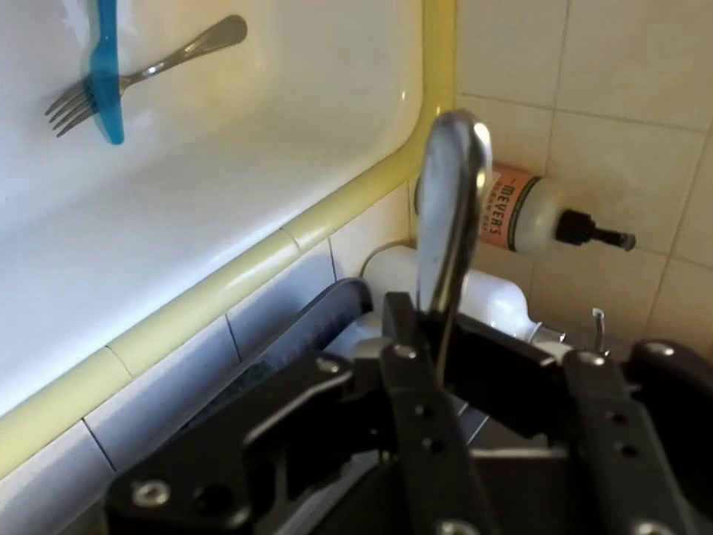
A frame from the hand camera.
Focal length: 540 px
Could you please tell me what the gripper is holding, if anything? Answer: A shiny metal utensil
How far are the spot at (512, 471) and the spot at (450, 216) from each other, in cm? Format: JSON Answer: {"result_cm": 6.4}
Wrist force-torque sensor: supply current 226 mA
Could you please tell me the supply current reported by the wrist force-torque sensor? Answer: 226 mA
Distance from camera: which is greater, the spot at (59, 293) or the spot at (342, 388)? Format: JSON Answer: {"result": "spot at (59, 293)"}
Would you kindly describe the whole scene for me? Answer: A black gripper is held over the edge of a white sink with a yellow tiled rim, grasping a shiny metal utensil. A fork and a translucent plastic utensil lie in the sink. Bottles, including a Mrs. Meyer's one with a pump, stand on the other side of the rim near a tiled wall.
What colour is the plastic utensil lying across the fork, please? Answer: The plastic utensil is blue.
